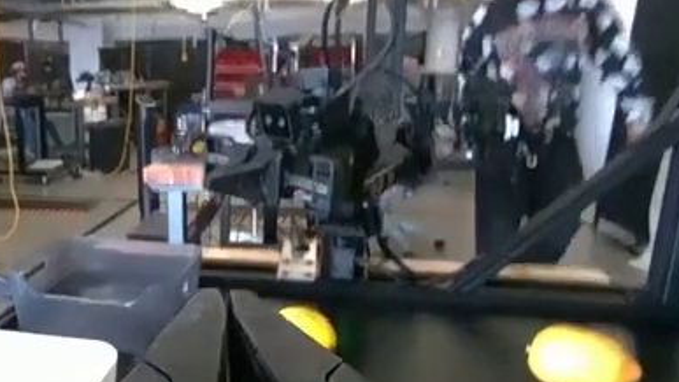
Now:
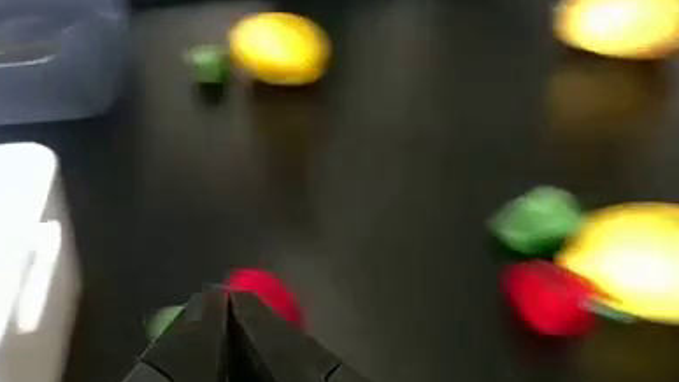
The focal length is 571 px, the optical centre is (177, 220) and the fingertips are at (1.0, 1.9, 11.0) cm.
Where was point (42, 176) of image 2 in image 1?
[107, 361]
